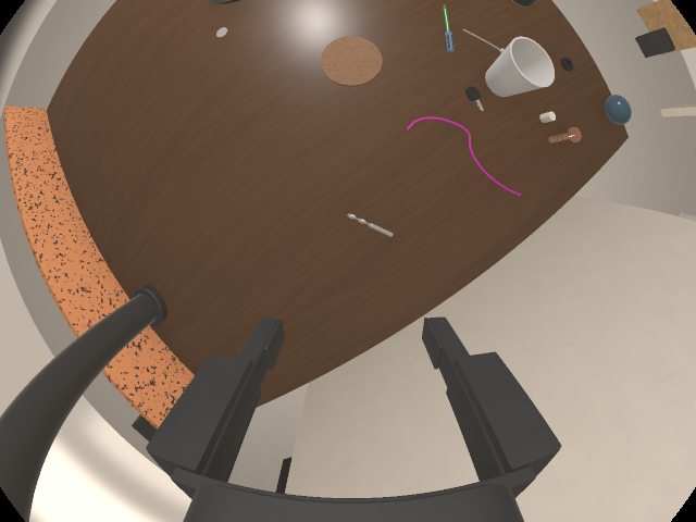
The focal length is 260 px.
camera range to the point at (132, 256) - 41 cm
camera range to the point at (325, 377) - 85 cm
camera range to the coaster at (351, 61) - 31 cm
